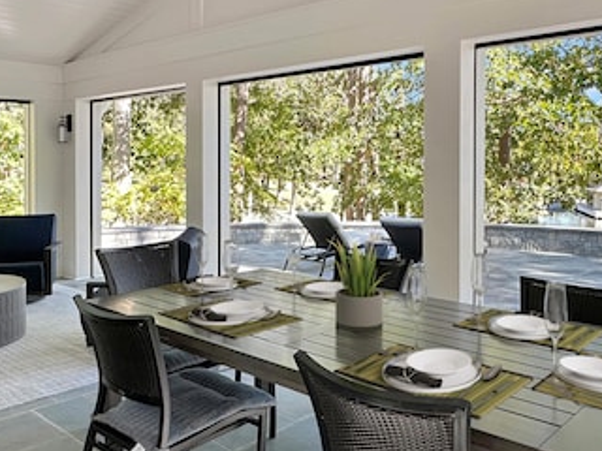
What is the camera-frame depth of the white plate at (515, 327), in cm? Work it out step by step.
Edges: (488, 323), (549, 330)
Physical span parallel to the image plane ≈ 22.7 cm
Apparent span = √((549 - 488)² + (330 - 323)²) = 61 px
Focal length ≈ 650 px
Depth = focal length · physical span / apparent span = 650 · 22.7 / 61 = 241.9 cm
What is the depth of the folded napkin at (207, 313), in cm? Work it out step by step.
Edges: (191, 312), (228, 315)
Physical span parallel to the image plane ≈ 14.7 cm
Apparent span = √((228 - 191)² + (315 - 312)²) = 37 px
Depth = focal length · physical span / apparent span = 650 · 14.7 / 37 = 258.2 cm
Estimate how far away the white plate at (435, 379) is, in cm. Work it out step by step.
Edges: (382, 371), (478, 377)
Physical span parallel to the image plane ≈ 26.9 cm
Apparent span = √((478 - 382)² + (377 - 371)²) = 96 px
Depth = focal length · physical span / apparent span = 650 · 26.9 / 96 = 182.1 cm
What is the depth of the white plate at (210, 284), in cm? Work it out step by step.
Edges: (190, 285), (236, 283)
Physical span parallel to the image plane ≈ 22.7 cm
Apparent span = √((236 - 190)² + (285 - 283)²) = 46 px
Depth = focal length · physical span / apparent span = 650 · 22.7 / 46 = 320.8 cm
